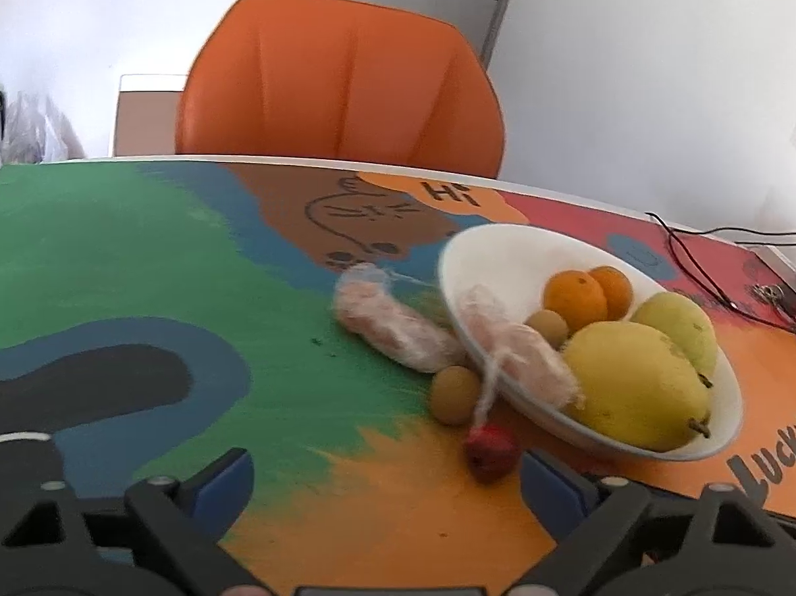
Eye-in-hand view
With a gradient filter shading the upper part of the frame, which of the orange at column 573, row 294 or the small dark red fruit at column 492, row 451 receives heavier shading?
the orange
In pixel coordinates with the origin at the top-left and y increasing downward, which has the larger y value: the orange at column 573, row 294 or the small dark red fruit at column 492, row 451?
the small dark red fruit
